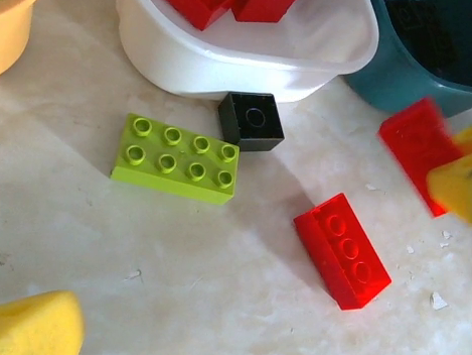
Which half of the photo could be discarded by mistake without losing the part of the white container at pixel (326, 37), right or left? Answer: Left.
Compared with the spot now at the image centre, does the white container at pixel (326, 37) slip out of the picture earlier or later when the camera turns left? Answer: Earlier.
